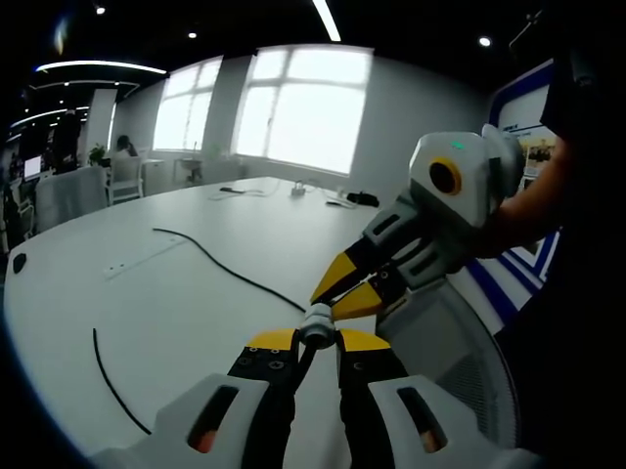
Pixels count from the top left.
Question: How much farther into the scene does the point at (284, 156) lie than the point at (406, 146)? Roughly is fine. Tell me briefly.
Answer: Estimated 2ft.

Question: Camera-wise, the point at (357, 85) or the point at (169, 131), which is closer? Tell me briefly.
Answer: That would be the point at (357, 85).

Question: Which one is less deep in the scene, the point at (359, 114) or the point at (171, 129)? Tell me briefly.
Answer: It's the point at (359, 114).

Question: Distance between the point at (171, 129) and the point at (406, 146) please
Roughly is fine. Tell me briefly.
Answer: Roughly 14ft.

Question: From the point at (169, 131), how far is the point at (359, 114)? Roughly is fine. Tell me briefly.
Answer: The distance is about 12ft.

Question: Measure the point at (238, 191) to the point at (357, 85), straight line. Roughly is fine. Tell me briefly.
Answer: It's about 7ft.

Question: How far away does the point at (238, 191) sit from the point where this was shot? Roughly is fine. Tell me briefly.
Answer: The camera is 4ft from the point at (238, 191).

